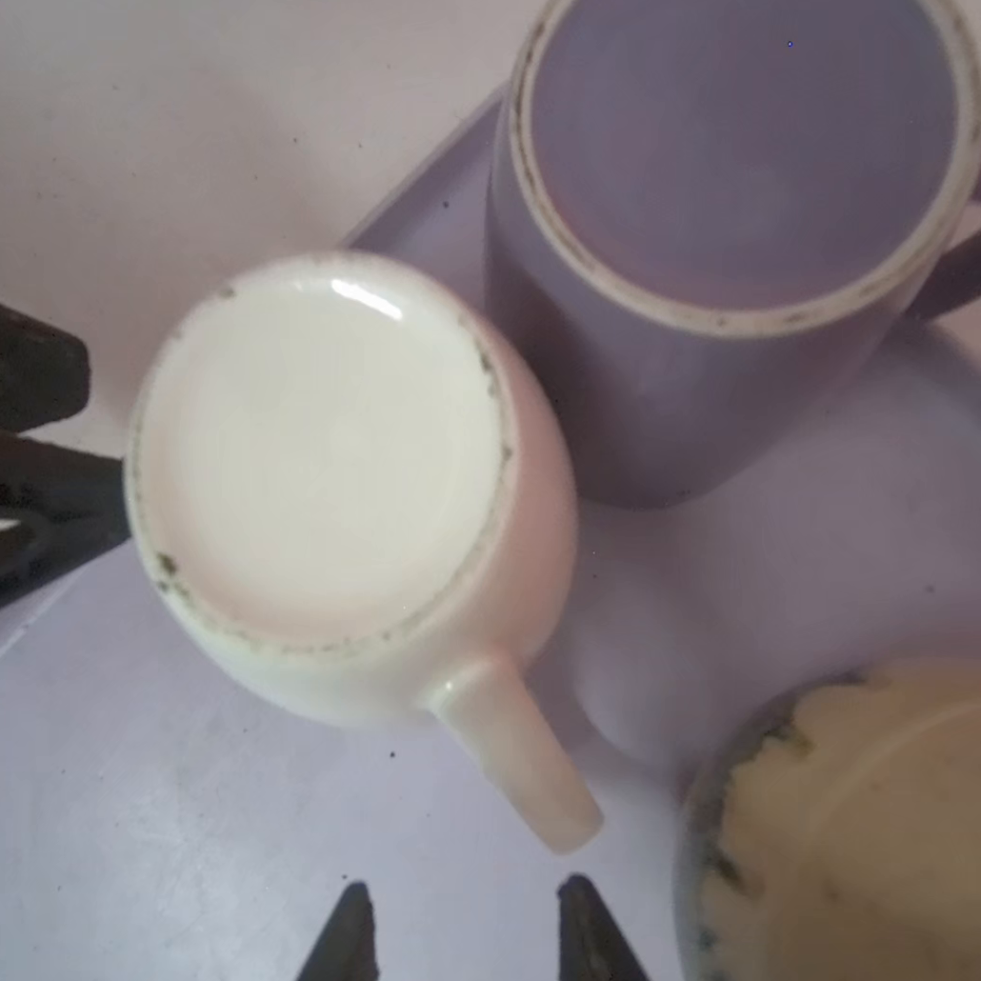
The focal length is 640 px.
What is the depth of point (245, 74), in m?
0.22
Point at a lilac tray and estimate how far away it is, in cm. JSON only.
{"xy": [13, 925], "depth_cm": 18.1}
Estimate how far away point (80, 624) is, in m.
0.19
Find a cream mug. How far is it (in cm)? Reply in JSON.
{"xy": [350, 492], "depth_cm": 8.4}
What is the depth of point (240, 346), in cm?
8.8
